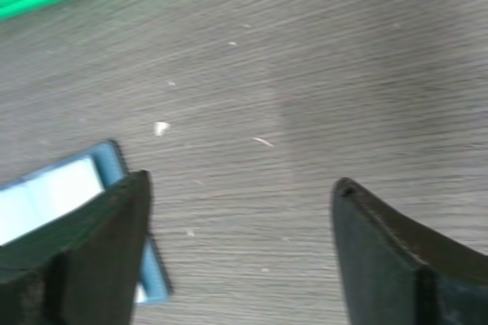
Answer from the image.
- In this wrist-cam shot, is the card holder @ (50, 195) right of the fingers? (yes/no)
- No
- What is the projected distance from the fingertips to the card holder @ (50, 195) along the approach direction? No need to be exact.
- Around 3 inches
